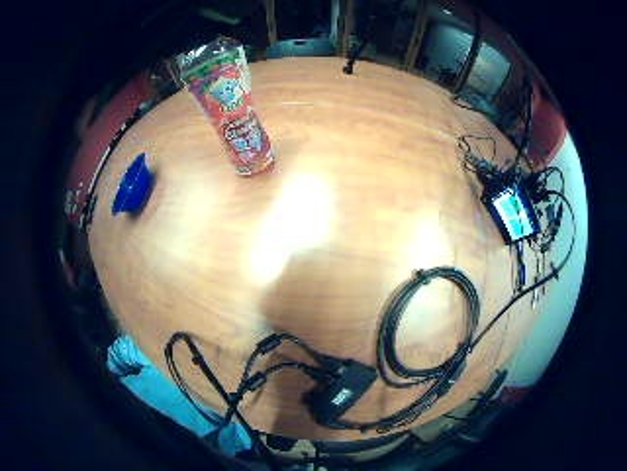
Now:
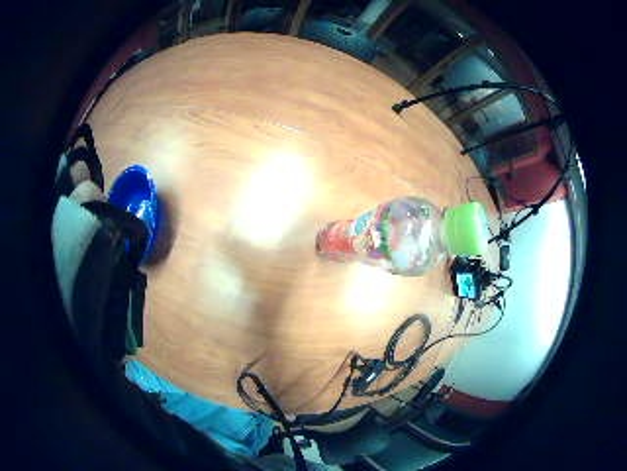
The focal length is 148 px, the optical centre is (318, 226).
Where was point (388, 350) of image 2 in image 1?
[384, 338]
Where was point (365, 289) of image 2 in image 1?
[301, 211]
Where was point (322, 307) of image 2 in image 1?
[233, 234]
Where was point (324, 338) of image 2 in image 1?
[235, 285]
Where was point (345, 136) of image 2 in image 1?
[282, 97]
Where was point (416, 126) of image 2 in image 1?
[377, 78]
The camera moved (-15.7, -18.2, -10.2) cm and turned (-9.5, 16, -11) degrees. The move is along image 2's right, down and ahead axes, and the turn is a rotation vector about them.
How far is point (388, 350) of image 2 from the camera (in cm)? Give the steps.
In image 1: (384, 338)
Lens distortion: too large to triangulate
Depth: about 25.9 cm
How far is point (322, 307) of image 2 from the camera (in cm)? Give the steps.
In image 1: (233, 234)
Lens distortion: too large to triangulate
Depth: about 23.8 cm
